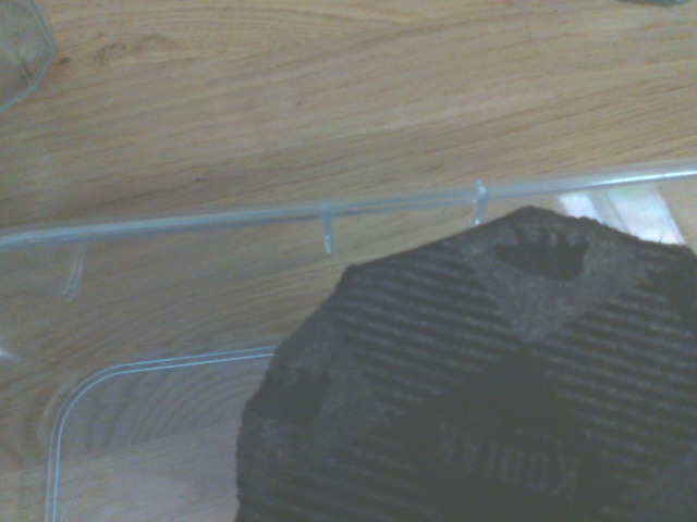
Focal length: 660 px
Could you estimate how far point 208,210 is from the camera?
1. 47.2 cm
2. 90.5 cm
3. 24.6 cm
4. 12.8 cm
3
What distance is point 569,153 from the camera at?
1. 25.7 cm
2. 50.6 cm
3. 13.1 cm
1
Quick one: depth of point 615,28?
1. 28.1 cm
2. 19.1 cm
1
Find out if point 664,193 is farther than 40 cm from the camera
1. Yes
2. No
2
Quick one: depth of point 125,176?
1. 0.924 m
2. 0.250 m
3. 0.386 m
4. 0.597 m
2
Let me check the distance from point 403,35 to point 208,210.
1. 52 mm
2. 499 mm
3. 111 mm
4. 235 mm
3
